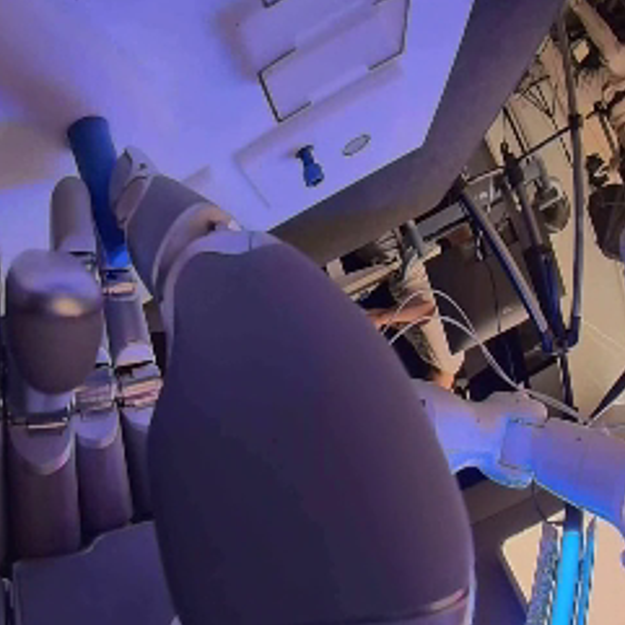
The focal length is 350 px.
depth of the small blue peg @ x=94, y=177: ~10.2 cm
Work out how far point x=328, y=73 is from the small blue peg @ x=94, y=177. ~10.5 cm
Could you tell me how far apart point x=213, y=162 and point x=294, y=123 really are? ~5.1 cm
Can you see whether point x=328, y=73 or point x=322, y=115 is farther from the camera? point x=322, y=115
